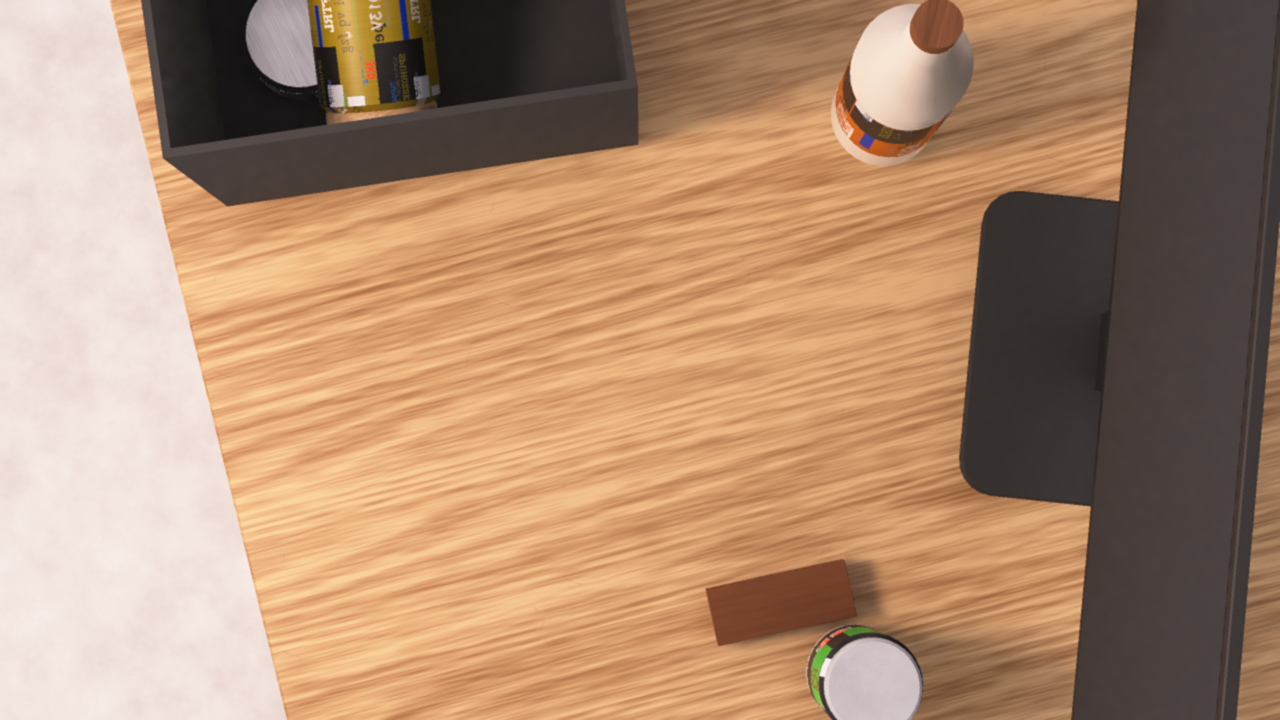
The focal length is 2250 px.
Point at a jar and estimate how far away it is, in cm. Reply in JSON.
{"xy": [373, 57], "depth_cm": 151.5}
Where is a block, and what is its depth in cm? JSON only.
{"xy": [781, 602], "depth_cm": 158.0}
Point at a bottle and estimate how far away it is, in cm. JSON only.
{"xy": [902, 82], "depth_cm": 140.6}
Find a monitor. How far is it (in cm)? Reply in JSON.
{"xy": [1145, 361], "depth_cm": 140.0}
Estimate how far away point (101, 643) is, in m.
2.40
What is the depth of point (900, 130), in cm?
147.7
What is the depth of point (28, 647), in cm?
240.2
